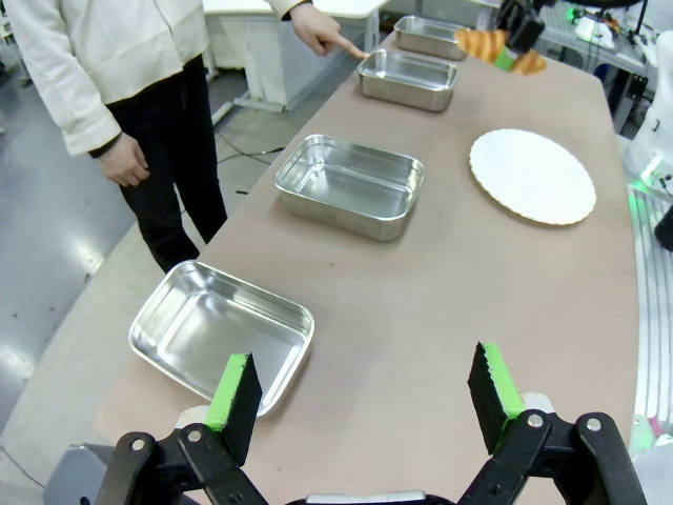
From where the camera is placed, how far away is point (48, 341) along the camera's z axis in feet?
4.505

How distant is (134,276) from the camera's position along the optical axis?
61.73 inches

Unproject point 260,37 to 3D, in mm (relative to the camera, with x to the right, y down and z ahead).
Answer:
(-442, -1283, 1936)

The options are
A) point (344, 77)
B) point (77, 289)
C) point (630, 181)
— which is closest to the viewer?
point (630, 181)

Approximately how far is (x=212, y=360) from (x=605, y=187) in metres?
0.681

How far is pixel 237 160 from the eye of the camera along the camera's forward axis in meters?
2.006

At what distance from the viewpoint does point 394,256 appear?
484 millimetres

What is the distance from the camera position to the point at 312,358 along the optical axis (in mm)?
408

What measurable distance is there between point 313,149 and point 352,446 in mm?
405

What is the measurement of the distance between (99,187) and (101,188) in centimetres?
2.5

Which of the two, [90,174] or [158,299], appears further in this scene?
[90,174]

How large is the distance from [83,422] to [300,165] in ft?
4.550

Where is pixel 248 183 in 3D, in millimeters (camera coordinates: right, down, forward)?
(-449, -382, 1899)

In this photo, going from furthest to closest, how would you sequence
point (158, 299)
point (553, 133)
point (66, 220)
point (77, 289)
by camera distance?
point (66, 220) → point (77, 289) → point (553, 133) → point (158, 299)

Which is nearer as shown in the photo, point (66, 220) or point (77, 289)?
point (77, 289)

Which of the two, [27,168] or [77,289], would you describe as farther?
[27,168]

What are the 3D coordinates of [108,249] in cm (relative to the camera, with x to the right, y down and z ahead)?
(-112.5, -4.1, 165.9)

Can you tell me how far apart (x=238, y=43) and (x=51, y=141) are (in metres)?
1.686

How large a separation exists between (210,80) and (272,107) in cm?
75.4

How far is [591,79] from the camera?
80.4 centimetres

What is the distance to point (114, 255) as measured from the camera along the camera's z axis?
1.644 meters

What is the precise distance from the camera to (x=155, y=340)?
0.401 metres

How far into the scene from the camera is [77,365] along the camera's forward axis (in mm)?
1315
